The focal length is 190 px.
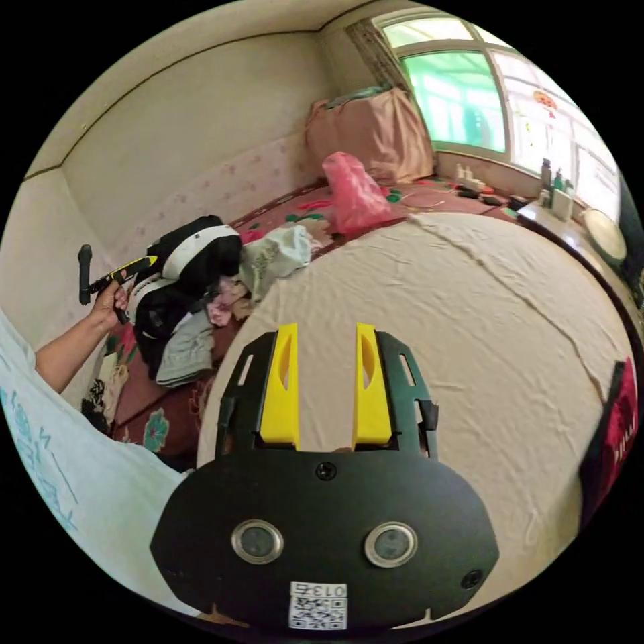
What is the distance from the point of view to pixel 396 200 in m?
0.858

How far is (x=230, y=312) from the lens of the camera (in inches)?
23.18

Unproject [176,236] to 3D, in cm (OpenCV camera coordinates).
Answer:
(-47.1, -28.8, 44.9)

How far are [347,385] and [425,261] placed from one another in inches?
12.95

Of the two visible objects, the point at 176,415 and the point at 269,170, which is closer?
the point at 176,415

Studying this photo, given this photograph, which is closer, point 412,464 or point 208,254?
point 412,464

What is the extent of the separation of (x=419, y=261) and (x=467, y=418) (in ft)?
1.117

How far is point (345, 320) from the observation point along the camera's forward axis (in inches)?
13.59

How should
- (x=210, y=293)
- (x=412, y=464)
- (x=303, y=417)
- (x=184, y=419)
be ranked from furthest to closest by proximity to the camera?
(x=210, y=293), (x=184, y=419), (x=303, y=417), (x=412, y=464)

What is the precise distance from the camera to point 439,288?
1.075 ft

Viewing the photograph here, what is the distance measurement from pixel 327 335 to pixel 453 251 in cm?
37.6

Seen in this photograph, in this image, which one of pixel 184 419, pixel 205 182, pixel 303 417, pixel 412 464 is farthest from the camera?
pixel 205 182

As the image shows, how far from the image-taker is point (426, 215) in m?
0.511

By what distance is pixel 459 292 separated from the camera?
1.009ft

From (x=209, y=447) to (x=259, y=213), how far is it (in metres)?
1.733

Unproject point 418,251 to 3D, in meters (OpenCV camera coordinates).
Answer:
(0.235, -0.185, 0.409)

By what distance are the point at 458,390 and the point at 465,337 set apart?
0.093 m

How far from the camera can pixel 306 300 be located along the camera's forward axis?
40.6 centimetres

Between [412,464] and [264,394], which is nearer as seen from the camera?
[412,464]

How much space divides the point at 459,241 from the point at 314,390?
0.511 meters

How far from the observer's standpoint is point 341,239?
53.0 centimetres

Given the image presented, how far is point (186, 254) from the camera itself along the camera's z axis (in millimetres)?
449

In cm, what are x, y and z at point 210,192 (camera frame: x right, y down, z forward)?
(-109.5, -129.5, 134.8)
